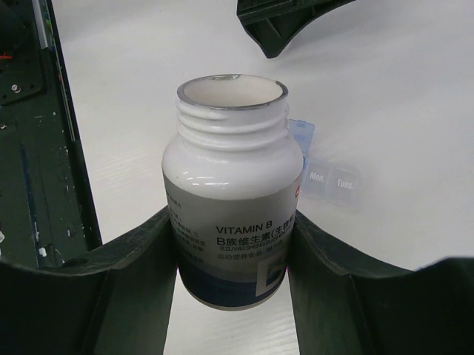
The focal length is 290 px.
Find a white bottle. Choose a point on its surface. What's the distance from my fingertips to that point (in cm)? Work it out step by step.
Where the fingertips would meet: pixel (232, 212), depth: about 14.9 cm
White bottle: pixel (232, 163), depth: about 8.6 cm
Forward = object depth - fingertip depth = 8.6 - 14.9 = -6.3 cm
Right of the fingertips: about 0.1 cm
Down from the fingertips: about -2.2 cm
Total distance = sqrt(forward^2 + right^2 + down^2) = sqrt((-6.3)^2 + 0.1^2 + (-2.2)^2) = 6.7 cm
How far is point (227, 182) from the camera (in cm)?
8.5
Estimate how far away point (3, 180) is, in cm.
36.2
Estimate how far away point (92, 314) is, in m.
0.06
